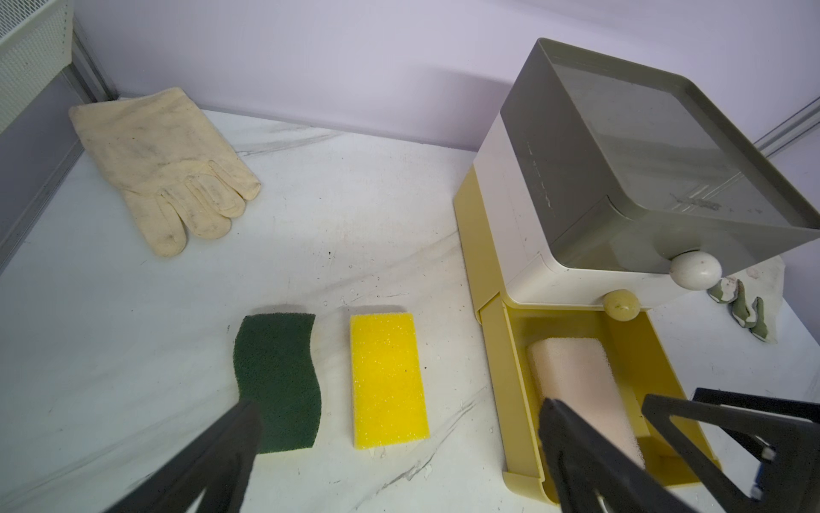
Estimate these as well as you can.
How wide is the yellow sponge seen at [388, 390] from the gripper's point of view?
A: 45mm
B: 69mm
=> B
Depth check: which is nearer the camera, the cream glove seen at [160, 154] or the green-topped sponge seen at [274, 371]?
A: the green-topped sponge
B: the cream glove
=> A
